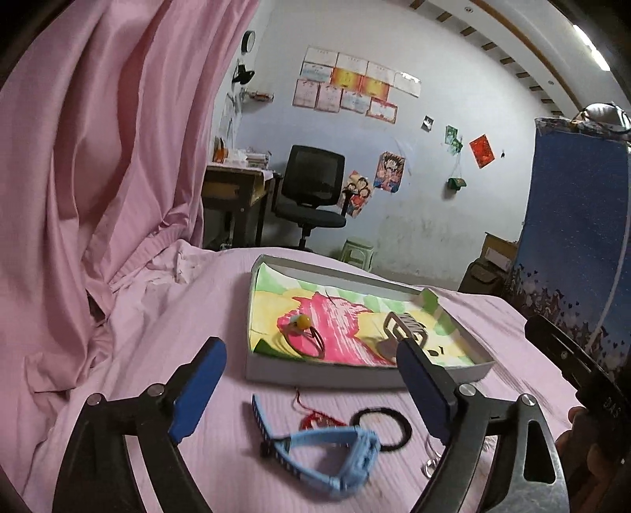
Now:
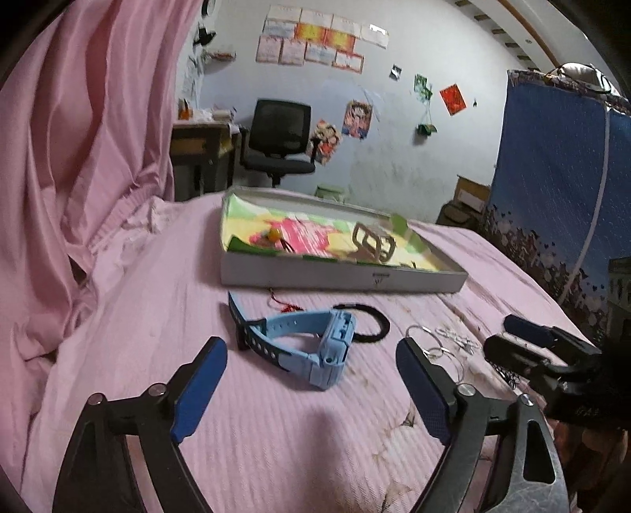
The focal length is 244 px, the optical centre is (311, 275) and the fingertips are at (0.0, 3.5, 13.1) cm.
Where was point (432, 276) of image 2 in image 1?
[458, 370]
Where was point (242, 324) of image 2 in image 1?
[266, 439]
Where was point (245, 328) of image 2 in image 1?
[269, 441]
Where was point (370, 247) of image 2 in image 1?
[400, 336]
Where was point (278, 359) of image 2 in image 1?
[299, 475]
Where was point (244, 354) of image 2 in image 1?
[266, 463]
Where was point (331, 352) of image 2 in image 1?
[352, 479]
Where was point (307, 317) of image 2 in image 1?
[331, 433]
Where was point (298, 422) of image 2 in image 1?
out of view
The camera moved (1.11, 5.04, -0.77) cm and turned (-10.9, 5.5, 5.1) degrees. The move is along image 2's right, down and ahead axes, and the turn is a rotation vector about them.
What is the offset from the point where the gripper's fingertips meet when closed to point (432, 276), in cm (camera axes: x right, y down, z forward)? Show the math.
Match in image 1: (458, 370)
Lens distortion: too large to triangulate
Depth ~ 27.4 cm
Right of the camera ~ 14.8 cm
Down from the camera ~ 0.1 cm
From the fingertips = (right, down, depth) - fingertips = (14.8, 0.1, 27.4) - (0.0, 3.5, 13.1) = (14.8, -3.4, 14.3) cm
Between the fingers? no
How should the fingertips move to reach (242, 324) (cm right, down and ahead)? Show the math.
Match in image 1: (266, 439)
Lens distortion: too large to triangulate
Depth ~ 15.1 cm
Right of the camera ~ -4.5 cm
Down from the camera ~ 3.2 cm
From the fingertips = (right, down, depth) - fingertips = (-4.5, 3.2, 15.1) - (0.0, 3.5, 13.1) = (-4.5, -0.3, 2.0) cm
Between the fingers? no
